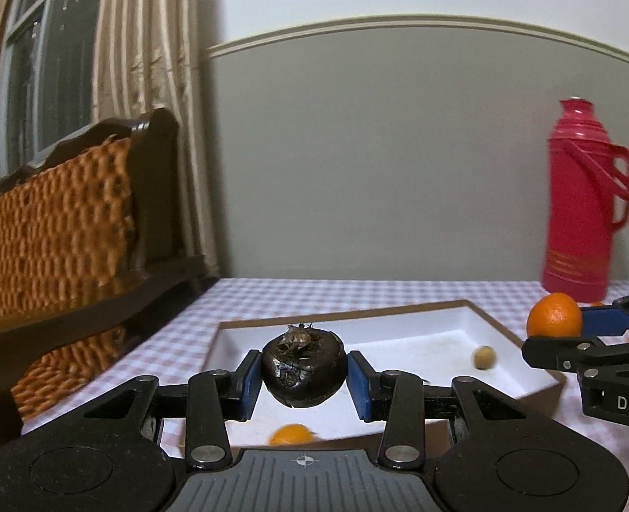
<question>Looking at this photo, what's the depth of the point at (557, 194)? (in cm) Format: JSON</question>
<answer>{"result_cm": 47.7}</answer>
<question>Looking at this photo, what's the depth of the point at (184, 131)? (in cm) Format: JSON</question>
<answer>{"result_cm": 67.1}</answer>
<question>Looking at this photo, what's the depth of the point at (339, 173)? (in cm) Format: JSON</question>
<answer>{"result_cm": 67.3}</answer>
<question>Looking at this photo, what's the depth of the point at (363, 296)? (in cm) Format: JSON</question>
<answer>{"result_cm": 58.2}</answer>
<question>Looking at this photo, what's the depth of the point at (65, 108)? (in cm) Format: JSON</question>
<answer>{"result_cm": 99.5}</answer>
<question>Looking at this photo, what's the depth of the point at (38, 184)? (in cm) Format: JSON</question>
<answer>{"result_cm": 68.0}</answer>
